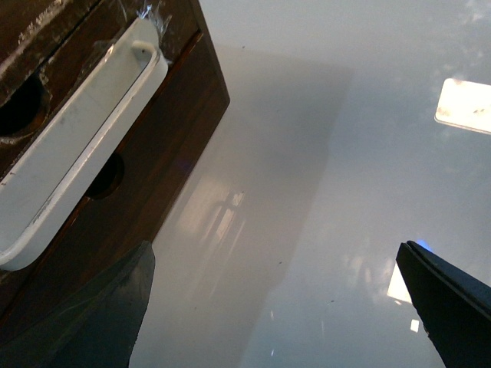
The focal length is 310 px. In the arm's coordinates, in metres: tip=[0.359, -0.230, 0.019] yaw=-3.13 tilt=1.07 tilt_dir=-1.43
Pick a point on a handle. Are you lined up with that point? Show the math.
Handle: at (41, 189)
Spot straight below the gripper: (299, 325)
Gap right in the picture ≈ -0.144 m
Gap up in the picture ≈ 0.059 m
Picture right, in the arm's axes = (cos(yaw), sin(yaw)) = (cos(-3.13), sin(-3.13)) = (-1.000, -0.012)
Picture up, in the arm's axes = (-sin(yaw), cos(yaw)) = (0.012, -1.000)
Move = gap right × picture right + gap up × picture up = -0.144 × (-1.000, -0.012) + 0.059 × (0.012, -1.000) = (0.145, -0.057) m
New position = tip + move = (0.359, -0.230) + (0.145, -0.057) = (0.504, -0.287) m
Distance to move = √(0.145² + (-0.057)²) = 0.156 m
Lined up (within 0.02 m)? 0.156 ≥ 0.02, so no
